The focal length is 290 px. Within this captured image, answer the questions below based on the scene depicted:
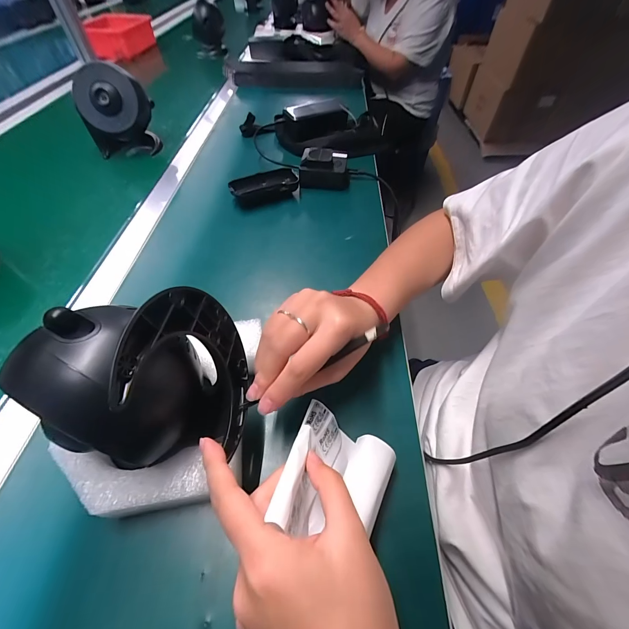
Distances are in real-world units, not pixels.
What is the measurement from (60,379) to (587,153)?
0.362m

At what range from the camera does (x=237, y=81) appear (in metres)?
0.772

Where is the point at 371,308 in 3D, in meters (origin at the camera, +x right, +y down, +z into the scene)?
(0.051, -0.005, 0.264)

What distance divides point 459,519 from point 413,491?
9.4 centimetres

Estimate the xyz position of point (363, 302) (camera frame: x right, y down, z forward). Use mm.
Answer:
(45, -11, 268)

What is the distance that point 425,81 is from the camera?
1.118m

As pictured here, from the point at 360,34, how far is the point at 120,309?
130.2 centimetres

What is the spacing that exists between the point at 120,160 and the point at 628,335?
2.514 feet

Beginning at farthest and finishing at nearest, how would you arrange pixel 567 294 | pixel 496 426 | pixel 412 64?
1. pixel 412 64
2. pixel 496 426
3. pixel 567 294

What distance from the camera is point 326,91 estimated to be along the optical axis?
78.9 centimetres

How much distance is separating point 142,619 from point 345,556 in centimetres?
16.6

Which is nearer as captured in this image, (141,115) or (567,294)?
(567,294)

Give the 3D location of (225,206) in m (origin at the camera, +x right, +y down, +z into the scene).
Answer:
(-0.145, -0.176, 0.478)

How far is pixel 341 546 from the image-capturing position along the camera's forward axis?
0.155m

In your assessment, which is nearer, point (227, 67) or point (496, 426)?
point (496, 426)

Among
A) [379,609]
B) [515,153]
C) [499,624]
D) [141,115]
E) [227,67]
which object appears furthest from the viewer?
[515,153]

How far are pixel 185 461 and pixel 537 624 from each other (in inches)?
10.98

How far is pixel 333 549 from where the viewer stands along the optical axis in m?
0.153

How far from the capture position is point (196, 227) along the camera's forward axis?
1.635 feet

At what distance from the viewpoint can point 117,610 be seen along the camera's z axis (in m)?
0.204

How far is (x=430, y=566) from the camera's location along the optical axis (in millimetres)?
217

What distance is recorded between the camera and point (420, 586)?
204 millimetres
